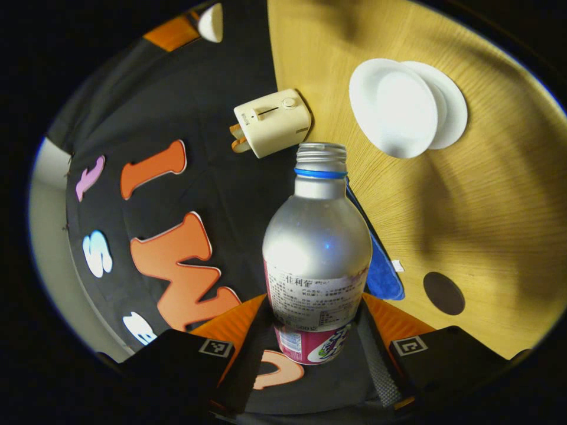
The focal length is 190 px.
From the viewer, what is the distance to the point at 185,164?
523mm

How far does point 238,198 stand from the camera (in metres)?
0.57

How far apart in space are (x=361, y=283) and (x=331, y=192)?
0.186 feet

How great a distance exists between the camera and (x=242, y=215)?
1.865ft

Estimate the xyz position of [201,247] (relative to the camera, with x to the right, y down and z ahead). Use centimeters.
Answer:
(-25.3, 11.9, 53.3)

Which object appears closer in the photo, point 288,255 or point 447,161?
point 288,255

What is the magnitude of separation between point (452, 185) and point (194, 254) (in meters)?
0.61

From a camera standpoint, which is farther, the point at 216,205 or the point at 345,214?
the point at 216,205

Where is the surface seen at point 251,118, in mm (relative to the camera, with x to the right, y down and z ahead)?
(-77, -231, 364)

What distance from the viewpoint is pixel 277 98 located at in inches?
14.09

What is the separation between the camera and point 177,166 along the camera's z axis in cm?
52.1

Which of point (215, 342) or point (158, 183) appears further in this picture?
point (158, 183)

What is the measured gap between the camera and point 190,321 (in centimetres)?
47.1

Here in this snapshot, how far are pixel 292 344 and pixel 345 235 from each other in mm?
100

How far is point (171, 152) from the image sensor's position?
50.4 cm

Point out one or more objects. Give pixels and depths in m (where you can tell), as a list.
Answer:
- dark round coaster (443, 293): 0.152 m
- white teacup (394, 109)
- silver water bottle (316, 248)

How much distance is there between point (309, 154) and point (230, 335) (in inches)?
4.46

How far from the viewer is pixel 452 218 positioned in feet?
0.40
